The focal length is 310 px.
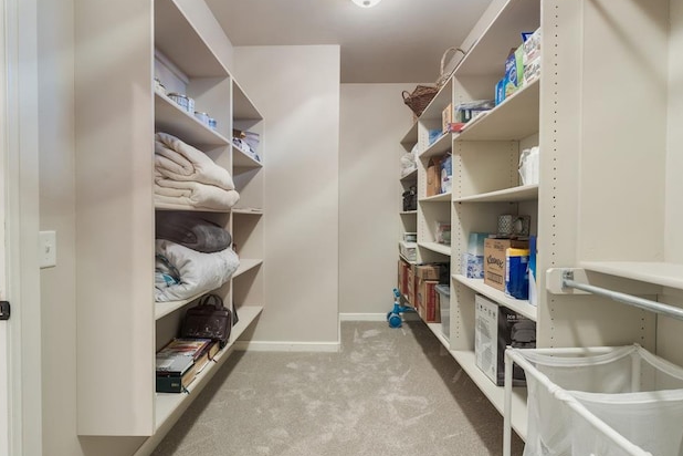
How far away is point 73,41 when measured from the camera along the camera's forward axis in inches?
40.9

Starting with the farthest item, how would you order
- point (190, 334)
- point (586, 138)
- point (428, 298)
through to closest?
point (428, 298) → point (190, 334) → point (586, 138)

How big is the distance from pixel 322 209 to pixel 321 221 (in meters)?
0.10

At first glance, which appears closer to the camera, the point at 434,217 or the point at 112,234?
the point at 112,234

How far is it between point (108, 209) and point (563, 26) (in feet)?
5.29

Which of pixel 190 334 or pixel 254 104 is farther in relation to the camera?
pixel 254 104

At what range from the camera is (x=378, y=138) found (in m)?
3.39

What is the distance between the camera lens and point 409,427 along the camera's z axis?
1.58 metres

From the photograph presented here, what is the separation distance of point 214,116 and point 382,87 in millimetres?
2091

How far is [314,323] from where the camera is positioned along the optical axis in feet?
8.48

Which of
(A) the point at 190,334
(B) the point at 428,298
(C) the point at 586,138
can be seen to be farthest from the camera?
(B) the point at 428,298

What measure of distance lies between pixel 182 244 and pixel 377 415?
1.35 metres

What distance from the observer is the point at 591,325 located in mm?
1050

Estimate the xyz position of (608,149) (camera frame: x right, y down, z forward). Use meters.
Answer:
(0.85, -0.25, 1.01)

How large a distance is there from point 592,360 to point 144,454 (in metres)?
1.79

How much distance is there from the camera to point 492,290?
4.78ft

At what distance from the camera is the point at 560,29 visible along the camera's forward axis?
102 cm

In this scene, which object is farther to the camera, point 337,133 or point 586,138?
point 337,133

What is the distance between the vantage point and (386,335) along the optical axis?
2.90 metres

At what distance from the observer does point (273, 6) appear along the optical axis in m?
2.18

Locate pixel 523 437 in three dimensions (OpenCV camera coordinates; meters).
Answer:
(0.60, 0.69, 1.04)

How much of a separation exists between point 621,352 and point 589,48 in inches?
38.4

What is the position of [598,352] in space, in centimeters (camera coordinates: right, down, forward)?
(83, 40, 103)
